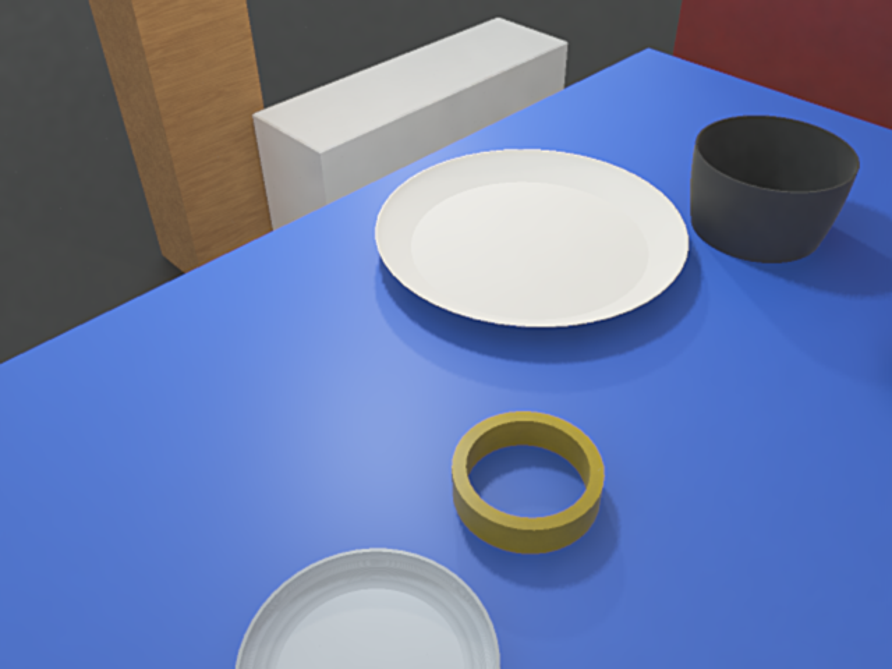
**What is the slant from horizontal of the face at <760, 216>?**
85°

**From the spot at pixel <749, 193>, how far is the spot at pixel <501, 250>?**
0.204 meters

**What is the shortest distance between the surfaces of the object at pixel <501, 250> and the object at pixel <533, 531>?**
0.086 meters

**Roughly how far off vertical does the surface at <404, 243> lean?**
63°

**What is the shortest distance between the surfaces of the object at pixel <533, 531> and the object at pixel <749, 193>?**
0.261 meters

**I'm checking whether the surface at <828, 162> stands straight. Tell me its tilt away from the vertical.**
5°

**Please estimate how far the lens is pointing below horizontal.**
41°

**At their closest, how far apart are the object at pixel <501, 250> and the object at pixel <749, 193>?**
0.015 meters

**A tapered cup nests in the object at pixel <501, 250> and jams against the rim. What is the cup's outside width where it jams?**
0.260 meters

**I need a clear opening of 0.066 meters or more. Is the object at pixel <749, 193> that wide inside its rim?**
yes

